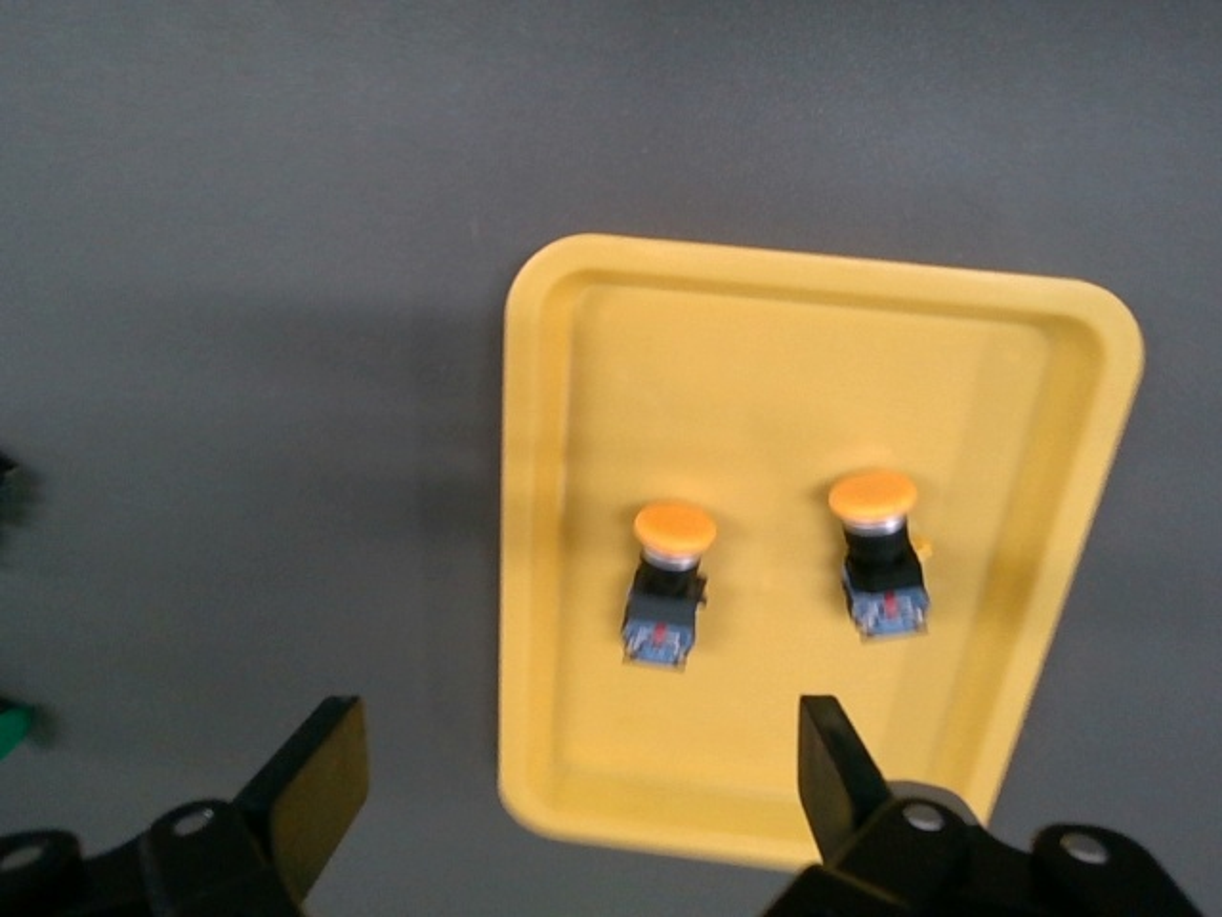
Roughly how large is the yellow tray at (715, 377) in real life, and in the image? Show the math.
Physical size ≈ 26.5 cm
Endpoints: (503, 532), (1065, 586)
Size in the image = √((1065 − 503)² + (586 − 532)²) = 565 px
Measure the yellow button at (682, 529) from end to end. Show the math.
Physical size ≈ 3.9 cm
Endpoints: (634, 529), (715, 529)
Size in the image = 715 − 634 = 81 px
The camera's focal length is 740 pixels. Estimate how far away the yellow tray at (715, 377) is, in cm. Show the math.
Depth = focal length × physical size / size in the image = 740 × 26.5 / 565 = 34.7 cm
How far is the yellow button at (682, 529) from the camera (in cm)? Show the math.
Depth = focal length × physical size / size in the image = 740 × 3.9 / 81 = 35.6 cm
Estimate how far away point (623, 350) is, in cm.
34.8
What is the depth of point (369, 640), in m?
0.428
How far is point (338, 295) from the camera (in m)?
0.356
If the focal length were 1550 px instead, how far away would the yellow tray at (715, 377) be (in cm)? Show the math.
Depth = focal length × physical size / size in the image = 1550 × 26.5 / 565 = 72.7 cm
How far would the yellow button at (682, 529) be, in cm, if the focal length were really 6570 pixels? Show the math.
Depth = focal length × physical size / size in the image = 6570 × 3.9 / 81 = 316.3 cm
